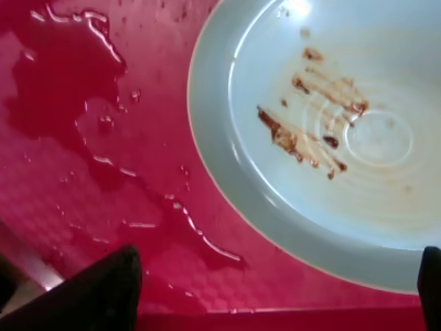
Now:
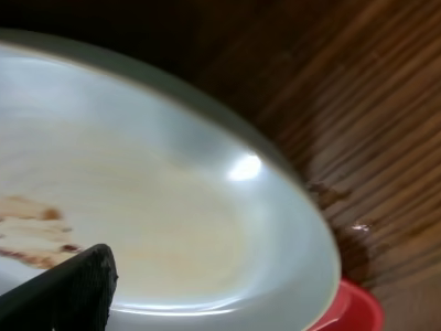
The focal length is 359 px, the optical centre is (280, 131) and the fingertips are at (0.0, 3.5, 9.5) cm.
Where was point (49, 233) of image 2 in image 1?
[333, 121]
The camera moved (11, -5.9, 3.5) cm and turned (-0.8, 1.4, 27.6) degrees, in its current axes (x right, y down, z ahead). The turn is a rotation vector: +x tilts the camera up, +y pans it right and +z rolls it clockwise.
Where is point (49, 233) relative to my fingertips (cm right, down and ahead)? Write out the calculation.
Same point in image 1: (333, 121)
Lens distortion: small
With the camera's turn undone = (333, 121) rotated by (0.8, -1.4, -27.6) degrees = (313, 95)
Parallax in x = 313 - 49 = 264 px
Pixels from centre = 313 - 280 = 33 px
Depth = (focal length * move right - pixels from centre * move ahead) / parallax = (359 * 11 - 33 * 3.5) / 264 = (3949 - 115.5) / 264 = 3833.5 / 264 = 14.5 cm
Right of the camera = (x - centre x) * depth / focal length = (49 - 280) * 14.5 / 359 = -9.3 cm
Down from the camera = (y - centre y) * depth / focal length = (233 - 131) * 14.5 / 359 = 4.1 cm
From the fingertips = (right, down, depth) - fingertips = (-9.3, 4.1, 14.5) - (0.0, 3.5, 9.5) = (-9.3, 0.6, 5.0) cm
Would the fingertips close on that exact spot? no
